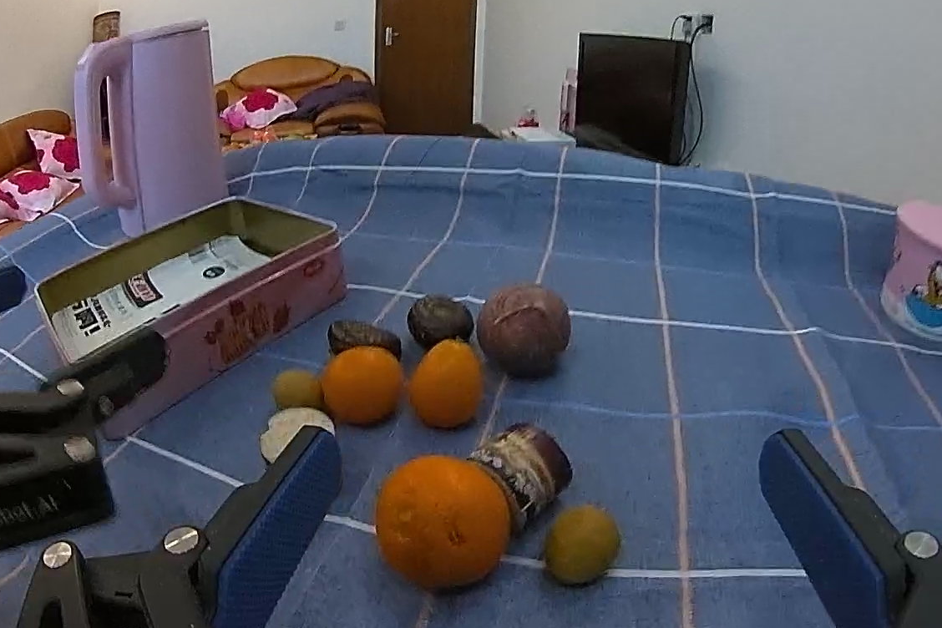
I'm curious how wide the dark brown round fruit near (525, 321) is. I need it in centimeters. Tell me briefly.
Just about 4.8 cm.
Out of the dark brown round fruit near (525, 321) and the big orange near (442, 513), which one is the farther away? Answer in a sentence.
The dark brown round fruit, it's more distant.
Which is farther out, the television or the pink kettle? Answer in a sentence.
The television, it's more distant.
